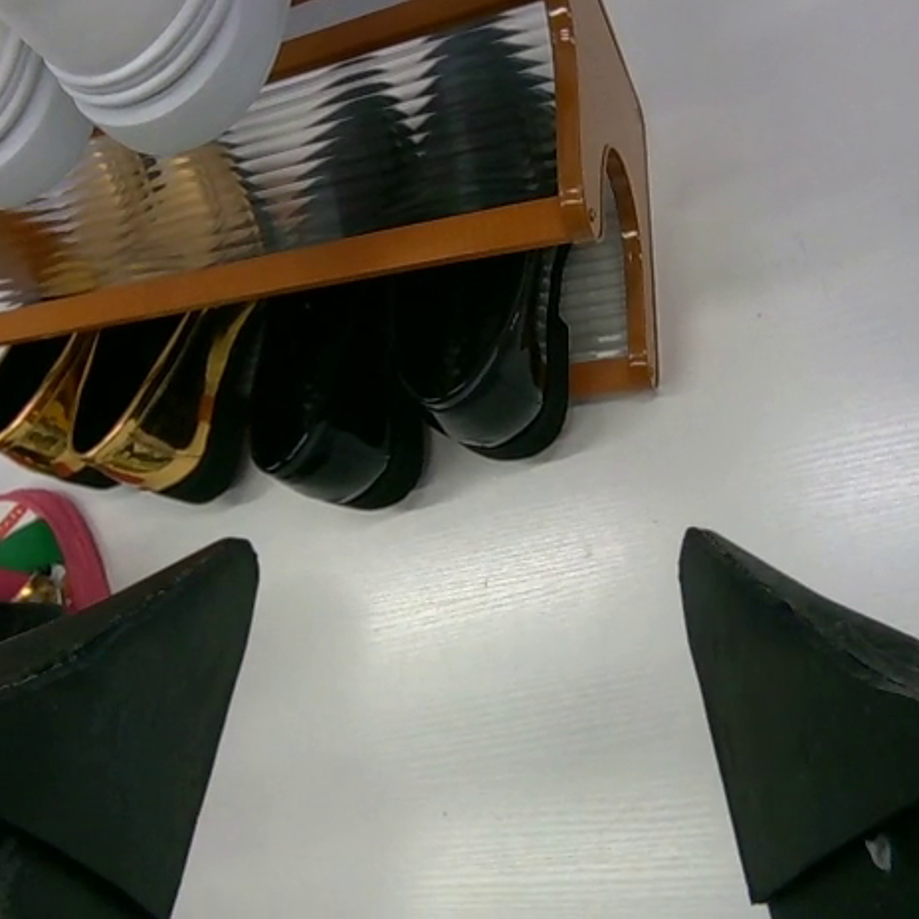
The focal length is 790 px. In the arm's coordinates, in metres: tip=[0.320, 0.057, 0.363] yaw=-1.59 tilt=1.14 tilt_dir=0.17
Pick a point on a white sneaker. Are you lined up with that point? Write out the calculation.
White sneaker: pixel (165, 52)
Going straight down, the gripper lands at: (714, 602)
Offset right in the picture ~ -0.092 m
Offset up in the picture ~ 0.143 m
Picture right, in the arm's axes = (cos(yaw), sin(yaw)) = (cos(-1.59), sin(-1.59)) = (-0.019, -1.000)
Picture up, in the arm's axes = (-sin(yaw), cos(yaw)) = (1.000, -0.019)
Move = offset right * picture right + offset up * picture up = -0.092 * (-0.019, -1.000) + 0.143 * (1.000, -0.019) = (0.145, 0.089) m
Target = tip + move = (0.320, 0.057) + (0.145, 0.089) = (0.465, 0.146) m
Distance to move = sqrt(0.145**2 + 0.089**2) = 0.170 m
Lined up (within 0.02 m)? 0.170 >= 0.02, so no
